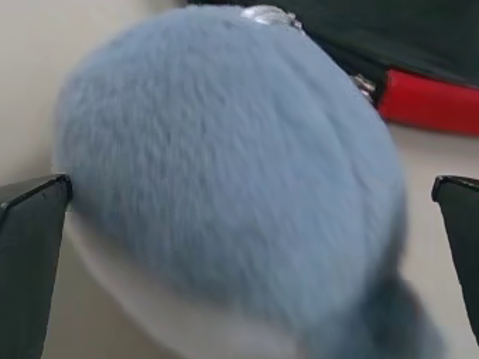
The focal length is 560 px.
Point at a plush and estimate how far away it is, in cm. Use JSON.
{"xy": [232, 178], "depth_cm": 8.7}
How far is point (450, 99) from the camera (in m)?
0.157
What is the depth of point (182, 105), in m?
0.093
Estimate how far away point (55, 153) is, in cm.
10.4
